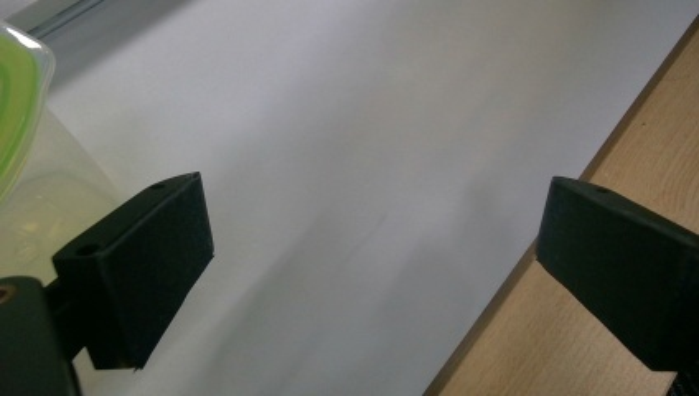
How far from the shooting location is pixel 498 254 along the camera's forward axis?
122 millimetres

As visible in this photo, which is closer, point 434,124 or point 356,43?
point 434,124

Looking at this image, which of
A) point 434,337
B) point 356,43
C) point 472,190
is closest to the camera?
point 434,337

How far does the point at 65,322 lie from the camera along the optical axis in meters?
0.060

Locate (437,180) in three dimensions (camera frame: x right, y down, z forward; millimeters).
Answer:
(34, -6, 137)

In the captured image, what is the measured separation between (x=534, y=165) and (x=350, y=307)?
89 mm

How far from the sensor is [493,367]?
4.68 inches

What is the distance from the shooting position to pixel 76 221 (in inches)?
5.37

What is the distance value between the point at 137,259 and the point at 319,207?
0.235ft

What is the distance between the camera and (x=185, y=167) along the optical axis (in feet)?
0.476

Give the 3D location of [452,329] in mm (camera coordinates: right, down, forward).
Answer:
(33, 41, 112)

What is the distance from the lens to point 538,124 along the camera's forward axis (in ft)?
0.478

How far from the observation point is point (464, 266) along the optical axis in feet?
0.397

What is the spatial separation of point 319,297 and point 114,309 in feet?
0.214

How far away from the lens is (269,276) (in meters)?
0.123

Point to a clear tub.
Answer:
[20, 149]

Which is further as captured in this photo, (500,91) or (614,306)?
(500,91)

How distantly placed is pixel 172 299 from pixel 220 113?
9.9 cm
